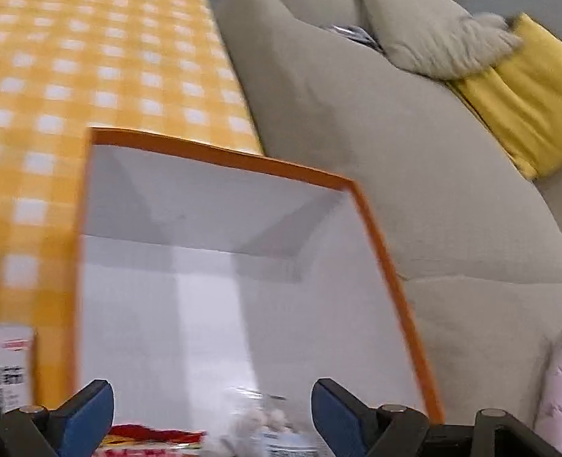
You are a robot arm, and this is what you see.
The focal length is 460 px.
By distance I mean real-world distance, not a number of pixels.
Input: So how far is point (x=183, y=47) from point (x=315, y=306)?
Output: 46.1 cm
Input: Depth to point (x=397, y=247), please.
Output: 60.9 cm
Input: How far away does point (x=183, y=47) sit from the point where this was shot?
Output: 64.9 cm
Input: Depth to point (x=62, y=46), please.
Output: 52.6 cm
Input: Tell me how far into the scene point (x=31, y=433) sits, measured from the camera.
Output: 7.5 cm
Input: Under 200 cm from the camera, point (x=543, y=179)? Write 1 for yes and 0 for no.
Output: 1
